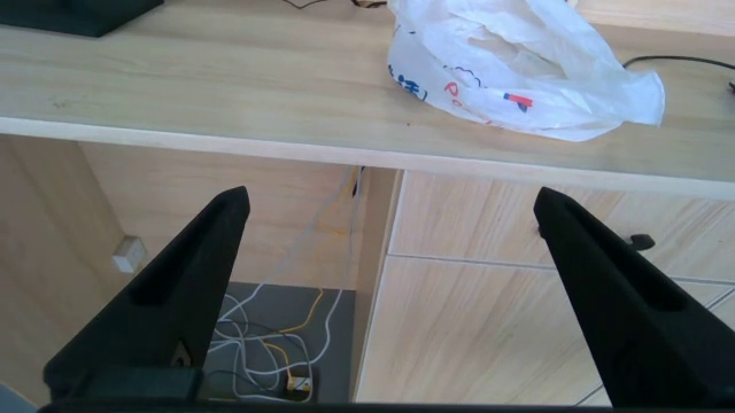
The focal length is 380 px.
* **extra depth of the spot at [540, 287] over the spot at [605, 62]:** 3.1 inches
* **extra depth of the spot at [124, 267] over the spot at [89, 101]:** 29.3 inches
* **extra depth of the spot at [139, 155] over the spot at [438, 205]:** 20.8 inches
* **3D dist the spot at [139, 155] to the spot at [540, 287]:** 36.4 inches
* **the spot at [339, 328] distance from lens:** 46.0 inches
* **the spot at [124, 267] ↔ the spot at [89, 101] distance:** 36.0 inches
